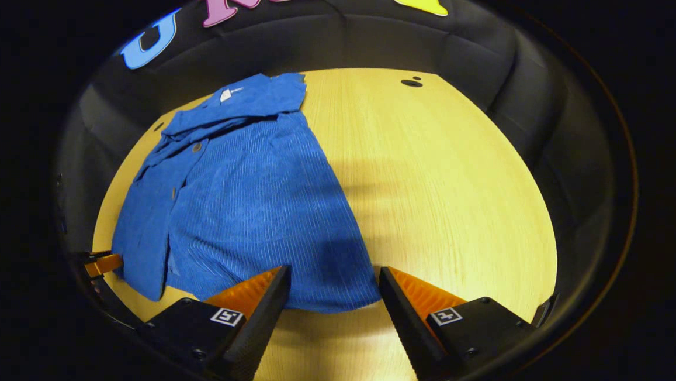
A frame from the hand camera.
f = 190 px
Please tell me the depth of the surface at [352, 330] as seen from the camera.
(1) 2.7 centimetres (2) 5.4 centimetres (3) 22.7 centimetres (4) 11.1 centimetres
(4)
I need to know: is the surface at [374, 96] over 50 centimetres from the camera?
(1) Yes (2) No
(2)
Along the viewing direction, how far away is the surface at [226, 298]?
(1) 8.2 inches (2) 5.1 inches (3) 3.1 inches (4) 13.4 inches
(3)
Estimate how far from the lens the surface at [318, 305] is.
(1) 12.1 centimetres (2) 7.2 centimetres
(1)
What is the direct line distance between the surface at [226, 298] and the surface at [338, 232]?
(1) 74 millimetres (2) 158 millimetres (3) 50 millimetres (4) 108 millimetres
(4)
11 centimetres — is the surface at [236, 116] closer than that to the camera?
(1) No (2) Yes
(1)
